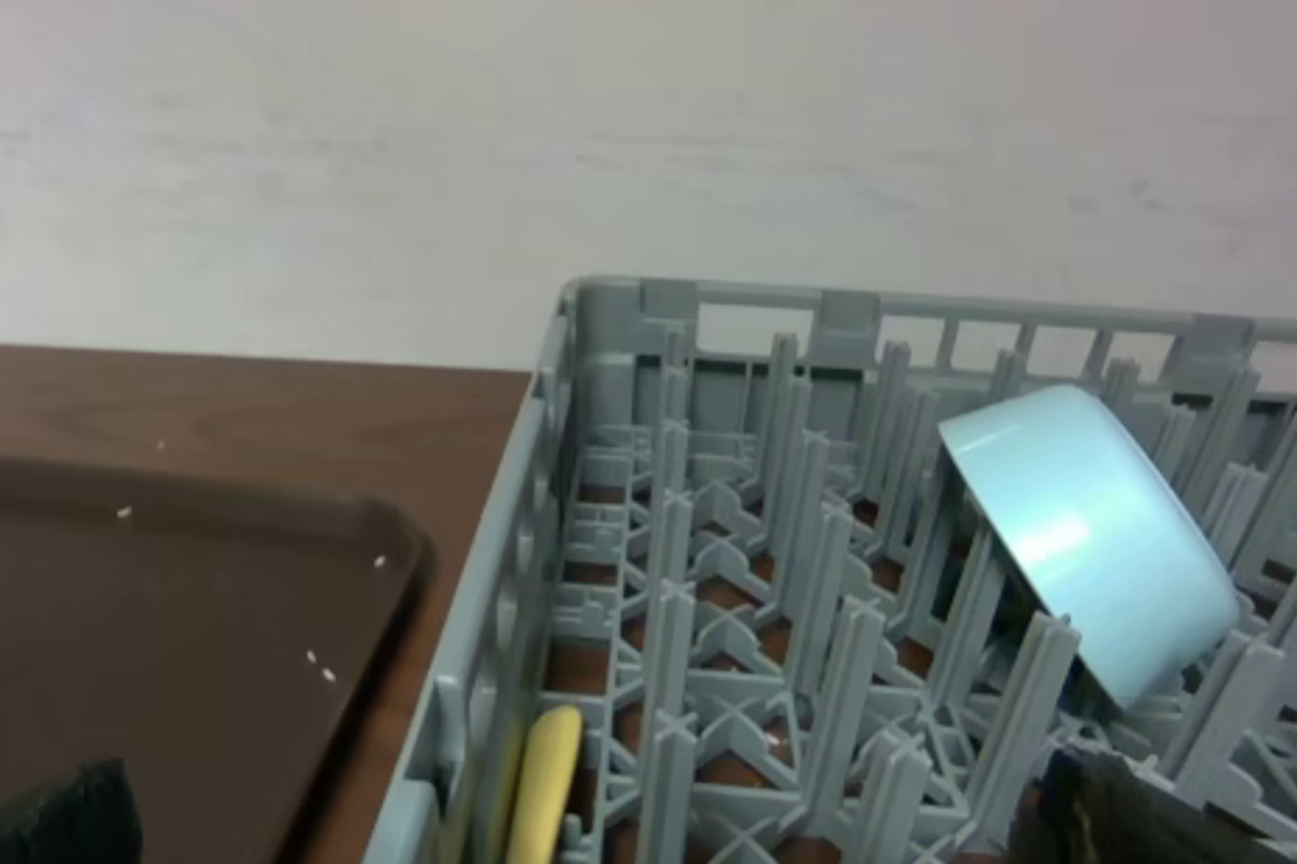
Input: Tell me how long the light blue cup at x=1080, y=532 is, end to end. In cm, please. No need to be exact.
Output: Approx. 10 centimeters.
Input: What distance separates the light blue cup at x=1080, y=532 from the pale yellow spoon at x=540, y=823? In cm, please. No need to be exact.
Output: Approx. 19 centimeters.
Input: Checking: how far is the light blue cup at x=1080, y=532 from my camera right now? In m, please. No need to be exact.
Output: Approx. 0.28 meters.
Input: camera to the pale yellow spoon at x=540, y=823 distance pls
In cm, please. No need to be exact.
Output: Approx. 27 centimeters.
